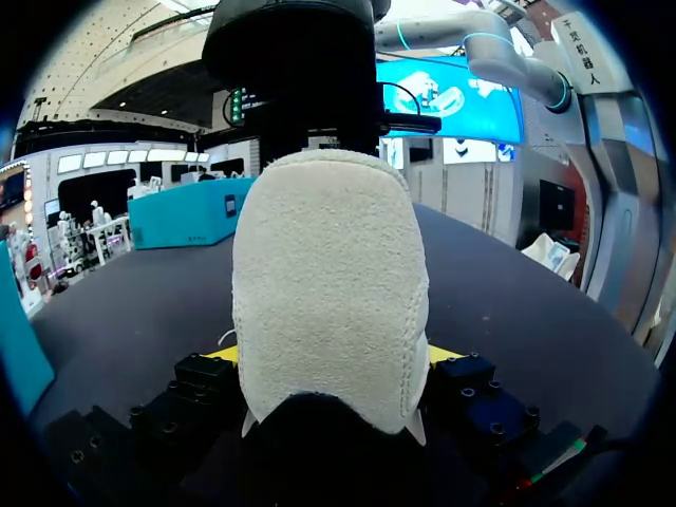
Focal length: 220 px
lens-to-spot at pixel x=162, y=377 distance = 11.0 centimetres
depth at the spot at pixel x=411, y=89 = 116.0 centimetres
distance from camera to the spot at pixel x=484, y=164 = 295.7 centimetres
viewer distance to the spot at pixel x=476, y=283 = 24.1 centimetres
